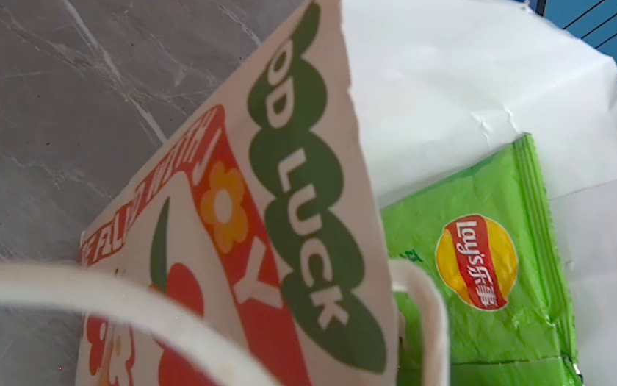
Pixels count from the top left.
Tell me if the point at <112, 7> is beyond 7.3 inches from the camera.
yes

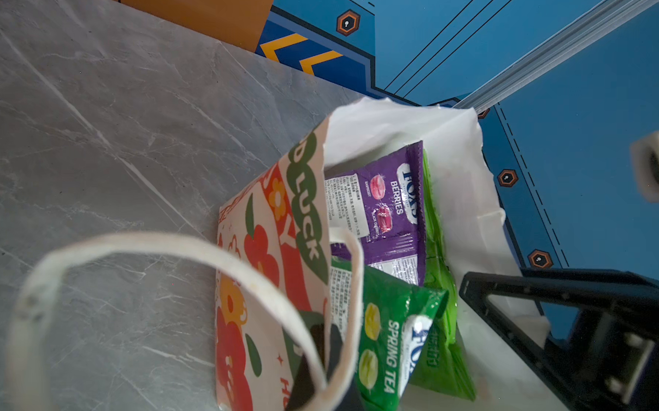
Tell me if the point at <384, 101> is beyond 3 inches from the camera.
yes

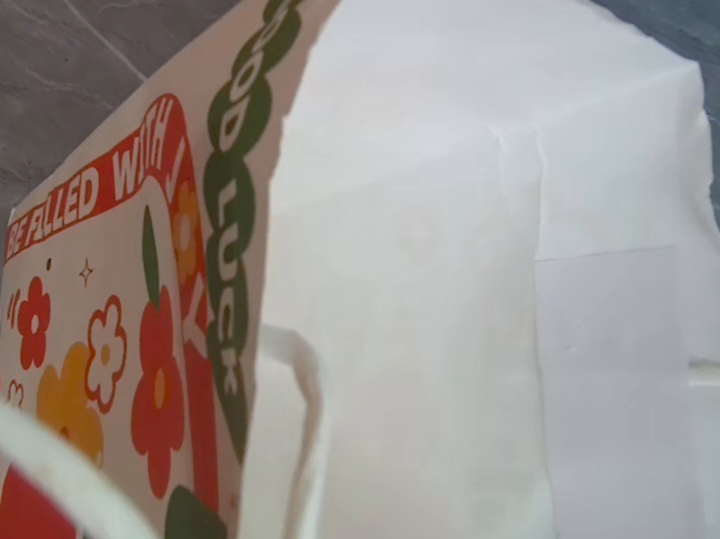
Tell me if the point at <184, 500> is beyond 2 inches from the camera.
yes

